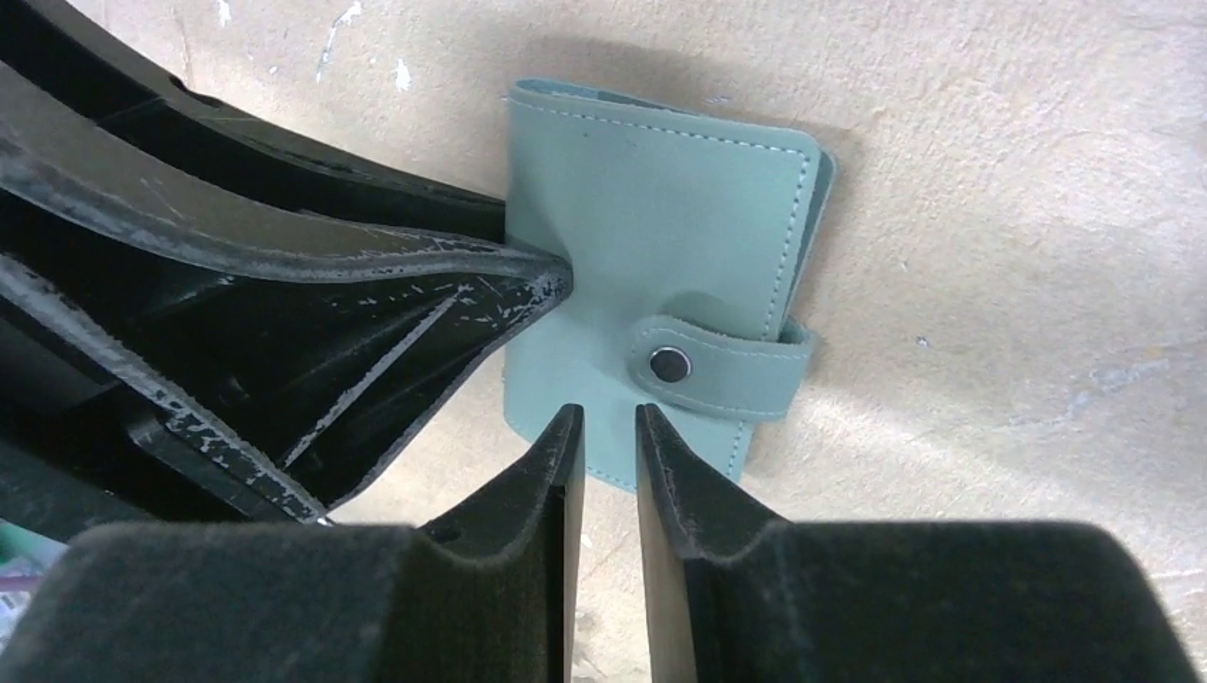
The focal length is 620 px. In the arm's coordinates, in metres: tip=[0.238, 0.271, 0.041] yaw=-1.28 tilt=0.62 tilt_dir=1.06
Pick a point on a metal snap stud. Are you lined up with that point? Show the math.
Metal snap stud: at (668, 359)
Spot straight below the gripper: (636, 384)
Gap right in the picture ≈ 0.012 m
Gap up in the picture ≈ 0.015 m
Picture right, in the arm's axes = (cos(yaw), sin(yaw)) = (cos(-1.28), sin(-1.28)) = (0.287, -0.958)
Picture up, in the arm's axes = (-sin(yaw), cos(yaw)) = (0.958, 0.287)
Move = gap right × picture right + gap up × picture up = 0.012 × (0.287, -0.958) + 0.015 × (0.958, 0.287) = (0.018, -0.007) m
New position = tip + move = (0.238, 0.271) + (0.018, -0.007) = (0.256, 0.264) m
Length of the move = √(0.018² + (-0.007)²) = 0.019 m
Lined up (within 0.02 m)? 0.019 < 0.02, so yes
